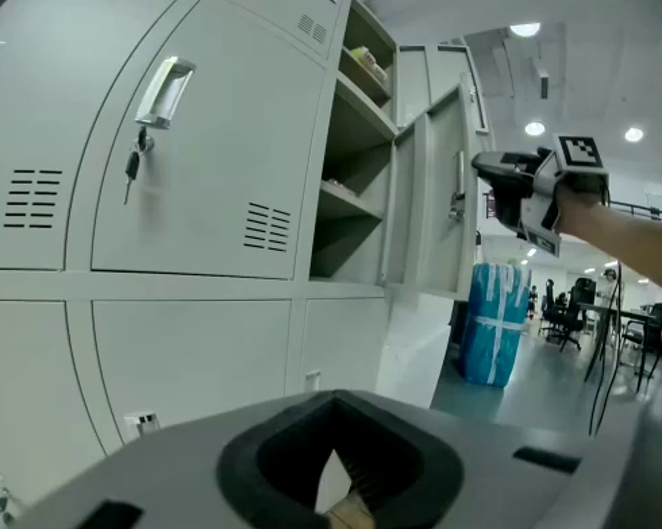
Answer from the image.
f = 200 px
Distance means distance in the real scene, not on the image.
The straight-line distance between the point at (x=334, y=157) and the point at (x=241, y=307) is 25 in.
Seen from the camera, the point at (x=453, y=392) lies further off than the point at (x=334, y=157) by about 15 in.
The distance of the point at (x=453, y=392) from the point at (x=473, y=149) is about 56 in.
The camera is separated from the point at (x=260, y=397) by 11 in.
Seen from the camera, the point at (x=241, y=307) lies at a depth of 10 in.
